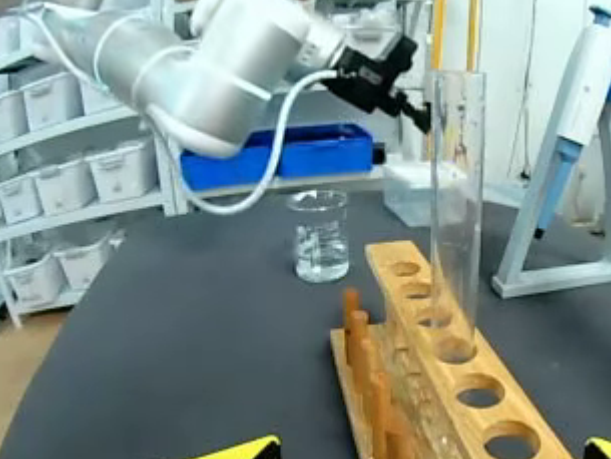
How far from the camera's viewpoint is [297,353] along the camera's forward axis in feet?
1.095

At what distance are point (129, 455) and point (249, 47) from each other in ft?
1.163

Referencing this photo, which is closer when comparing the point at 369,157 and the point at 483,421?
the point at 483,421

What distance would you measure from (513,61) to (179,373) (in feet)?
8.453

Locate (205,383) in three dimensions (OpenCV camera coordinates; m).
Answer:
(-0.084, 0.115, 0.311)

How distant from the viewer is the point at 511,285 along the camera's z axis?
0.369 meters

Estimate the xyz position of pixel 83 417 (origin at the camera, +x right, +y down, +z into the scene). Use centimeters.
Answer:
(-19.2, 13.5, 28.5)

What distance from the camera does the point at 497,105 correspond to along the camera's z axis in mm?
2304

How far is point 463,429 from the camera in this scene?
0.136m

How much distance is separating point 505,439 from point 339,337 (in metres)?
0.151

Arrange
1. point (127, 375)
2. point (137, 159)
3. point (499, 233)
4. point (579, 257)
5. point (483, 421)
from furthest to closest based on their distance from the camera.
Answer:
point (137, 159) → point (499, 233) → point (579, 257) → point (127, 375) → point (483, 421)

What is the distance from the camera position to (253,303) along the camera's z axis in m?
0.420

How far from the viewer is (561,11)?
211.3cm

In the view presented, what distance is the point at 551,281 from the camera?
0.369 meters

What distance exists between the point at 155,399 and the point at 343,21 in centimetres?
169.7

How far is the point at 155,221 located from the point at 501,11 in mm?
2340

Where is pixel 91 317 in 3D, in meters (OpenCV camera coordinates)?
(-0.252, 0.085, 0.433)

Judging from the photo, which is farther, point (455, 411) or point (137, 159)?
point (137, 159)

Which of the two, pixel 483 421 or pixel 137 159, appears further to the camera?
pixel 137 159

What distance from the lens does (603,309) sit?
32.5 centimetres

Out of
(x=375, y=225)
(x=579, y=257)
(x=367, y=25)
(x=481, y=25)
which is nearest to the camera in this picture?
(x=579, y=257)

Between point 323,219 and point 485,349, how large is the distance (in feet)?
0.847

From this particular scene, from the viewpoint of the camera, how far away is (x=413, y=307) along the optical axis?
0.722ft
